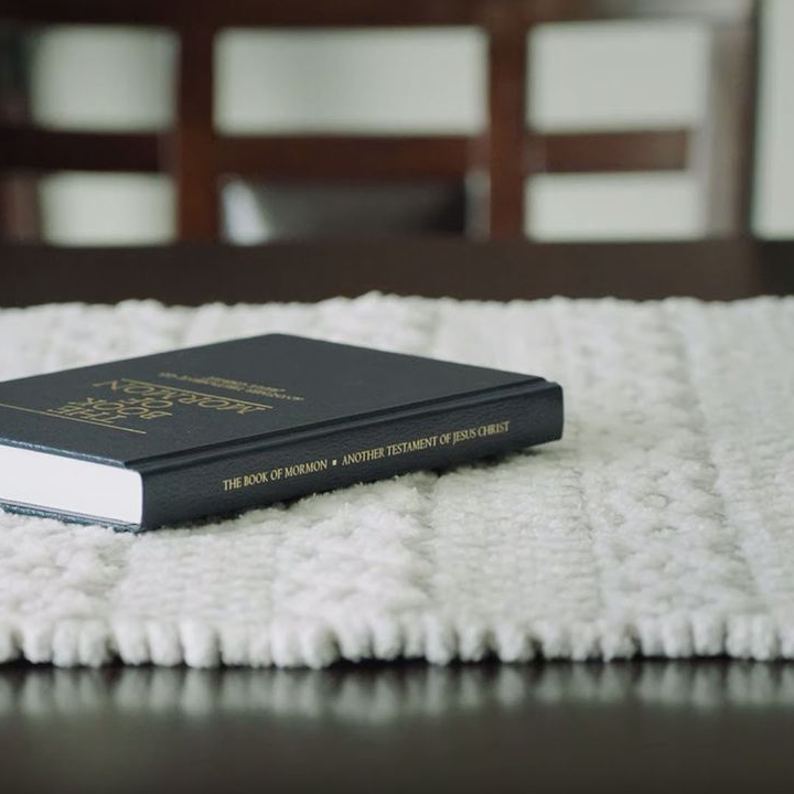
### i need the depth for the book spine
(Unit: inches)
The camera is 41.2 in from the book spine.

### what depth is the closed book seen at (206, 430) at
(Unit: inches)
It's about 40.7 in away.

